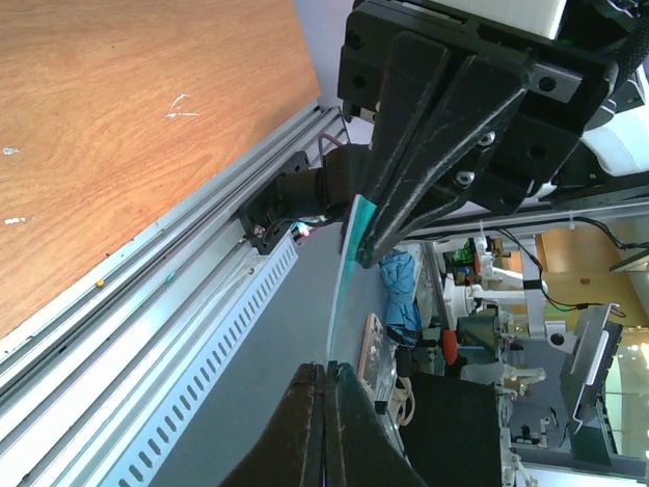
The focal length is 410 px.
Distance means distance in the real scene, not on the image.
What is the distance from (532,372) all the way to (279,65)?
3.330 m

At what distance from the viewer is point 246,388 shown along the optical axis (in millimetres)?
451

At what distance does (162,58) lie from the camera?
38.9 cm

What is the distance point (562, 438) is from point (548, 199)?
3484mm

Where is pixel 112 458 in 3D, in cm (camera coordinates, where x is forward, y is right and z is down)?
(30.2, -15.9, 16.1)

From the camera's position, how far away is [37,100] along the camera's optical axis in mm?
279

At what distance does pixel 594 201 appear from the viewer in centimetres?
46.2

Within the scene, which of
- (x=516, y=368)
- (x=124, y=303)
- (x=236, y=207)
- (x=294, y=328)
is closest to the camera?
(x=124, y=303)

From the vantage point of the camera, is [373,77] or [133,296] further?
[133,296]

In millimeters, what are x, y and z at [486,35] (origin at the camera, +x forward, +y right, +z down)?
(147, 59, -76)

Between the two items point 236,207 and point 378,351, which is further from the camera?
point 378,351

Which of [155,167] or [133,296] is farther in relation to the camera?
[155,167]

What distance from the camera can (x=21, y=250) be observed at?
261mm

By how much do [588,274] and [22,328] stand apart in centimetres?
532.5

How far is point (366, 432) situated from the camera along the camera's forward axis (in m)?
0.062

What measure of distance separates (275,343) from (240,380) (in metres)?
0.078

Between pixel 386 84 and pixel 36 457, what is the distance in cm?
30.7

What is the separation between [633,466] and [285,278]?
3.412m

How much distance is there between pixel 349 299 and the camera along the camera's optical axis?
2.355 ft

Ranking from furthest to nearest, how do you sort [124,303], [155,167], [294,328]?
[294,328] → [155,167] → [124,303]

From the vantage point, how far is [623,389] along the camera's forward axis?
3995mm

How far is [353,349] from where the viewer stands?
0.715 m

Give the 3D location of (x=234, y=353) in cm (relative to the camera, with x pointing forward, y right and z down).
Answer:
(43.7, -9.7, 11.8)
